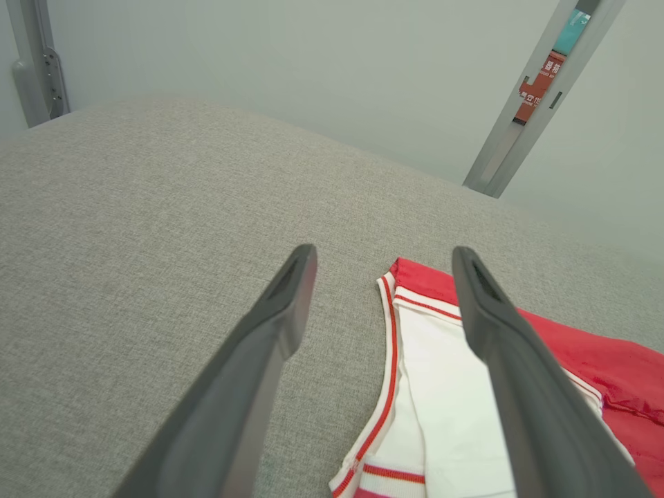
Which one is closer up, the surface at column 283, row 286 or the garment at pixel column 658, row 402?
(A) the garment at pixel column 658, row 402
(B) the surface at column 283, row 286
B
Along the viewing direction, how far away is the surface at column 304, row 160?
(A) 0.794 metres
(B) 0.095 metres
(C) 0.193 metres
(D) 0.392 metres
D
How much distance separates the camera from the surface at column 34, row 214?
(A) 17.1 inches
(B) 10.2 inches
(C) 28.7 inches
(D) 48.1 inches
B
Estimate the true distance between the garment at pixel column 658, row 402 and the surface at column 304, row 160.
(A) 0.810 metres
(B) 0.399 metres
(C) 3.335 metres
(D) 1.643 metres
B
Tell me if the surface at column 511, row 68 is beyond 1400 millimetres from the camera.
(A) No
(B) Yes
A
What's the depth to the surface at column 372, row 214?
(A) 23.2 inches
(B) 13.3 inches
B
